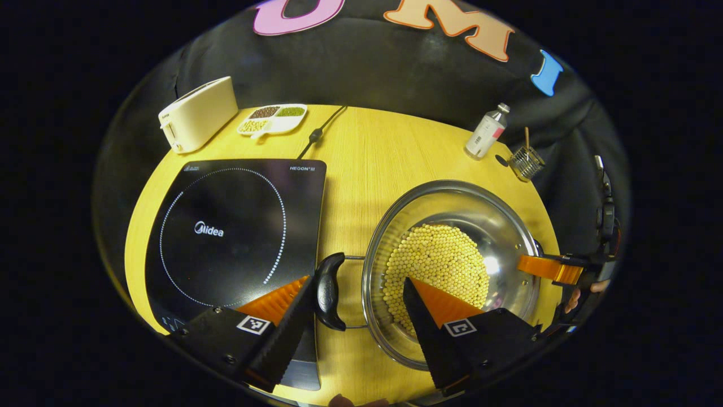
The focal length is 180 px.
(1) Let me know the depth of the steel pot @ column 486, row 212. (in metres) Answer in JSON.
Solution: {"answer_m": 0.220}
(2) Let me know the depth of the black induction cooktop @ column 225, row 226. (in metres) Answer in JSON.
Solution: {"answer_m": 0.159}
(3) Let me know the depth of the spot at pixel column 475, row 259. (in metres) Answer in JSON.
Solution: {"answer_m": 0.221}
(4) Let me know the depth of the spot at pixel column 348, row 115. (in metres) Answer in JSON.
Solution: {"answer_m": 0.412}
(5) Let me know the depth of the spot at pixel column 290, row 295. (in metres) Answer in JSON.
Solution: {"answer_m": 0.107}
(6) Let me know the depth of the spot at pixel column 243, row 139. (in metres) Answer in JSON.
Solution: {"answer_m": 0.308}
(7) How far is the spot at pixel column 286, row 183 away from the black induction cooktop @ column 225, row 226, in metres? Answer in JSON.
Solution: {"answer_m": 0.095}
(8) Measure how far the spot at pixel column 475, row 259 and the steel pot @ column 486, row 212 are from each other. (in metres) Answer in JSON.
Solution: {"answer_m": 0.081}
